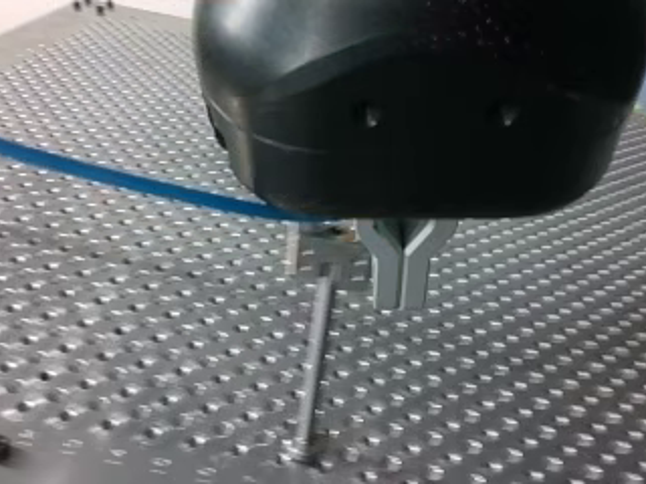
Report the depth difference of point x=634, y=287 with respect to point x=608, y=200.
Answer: roughly -119 mm
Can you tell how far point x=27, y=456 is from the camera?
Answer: roughly 269 mm
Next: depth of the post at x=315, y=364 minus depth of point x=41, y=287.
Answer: roughly -105 mm
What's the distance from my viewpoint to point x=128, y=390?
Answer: roughly 307 mm
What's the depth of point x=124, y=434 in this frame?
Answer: roughly 283 mm
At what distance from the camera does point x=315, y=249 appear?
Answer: roughly 220 mm
